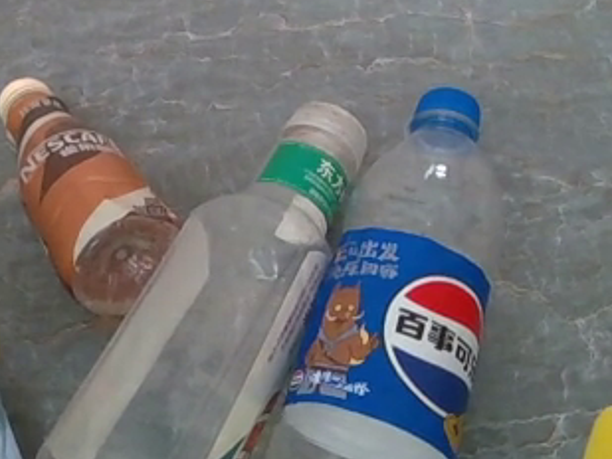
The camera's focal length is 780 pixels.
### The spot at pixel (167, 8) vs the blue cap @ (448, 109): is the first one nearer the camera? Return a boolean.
False

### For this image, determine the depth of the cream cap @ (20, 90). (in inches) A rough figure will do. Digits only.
16

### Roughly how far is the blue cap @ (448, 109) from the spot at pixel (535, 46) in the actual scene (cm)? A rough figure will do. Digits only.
11

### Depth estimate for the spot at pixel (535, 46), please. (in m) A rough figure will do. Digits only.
0.44

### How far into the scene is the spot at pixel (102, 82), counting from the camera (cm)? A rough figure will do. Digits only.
46

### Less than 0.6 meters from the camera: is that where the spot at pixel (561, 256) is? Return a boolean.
True

